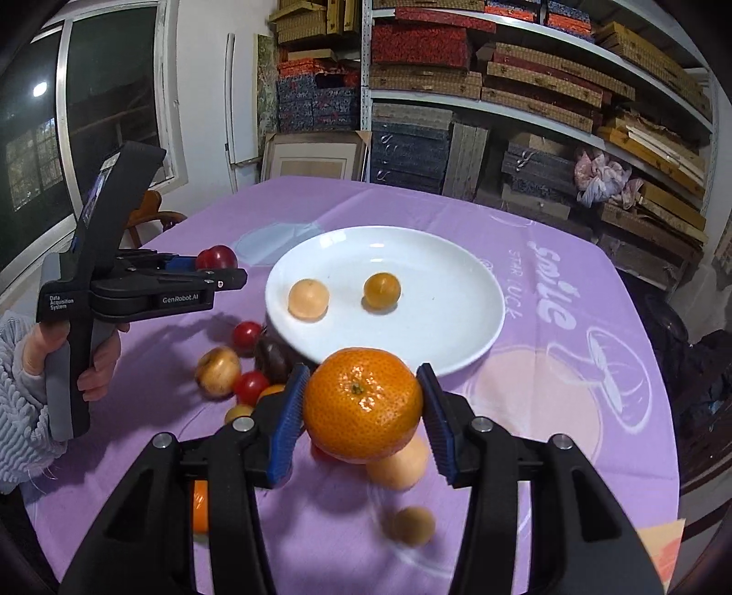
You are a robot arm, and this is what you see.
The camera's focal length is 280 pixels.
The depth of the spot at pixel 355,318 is 29.3 cm.
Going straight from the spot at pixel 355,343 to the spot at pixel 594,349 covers 30.3 cm.
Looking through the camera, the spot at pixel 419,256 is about 37.7 cm away.
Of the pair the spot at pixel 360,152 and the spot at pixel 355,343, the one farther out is the spot at pixel 360,152.
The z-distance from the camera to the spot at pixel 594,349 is 26.2 cm.
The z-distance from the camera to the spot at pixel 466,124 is 109.6 cm.
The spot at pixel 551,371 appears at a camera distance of 24.2 cm.
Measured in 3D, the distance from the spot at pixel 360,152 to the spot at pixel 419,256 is 109.0 cm.
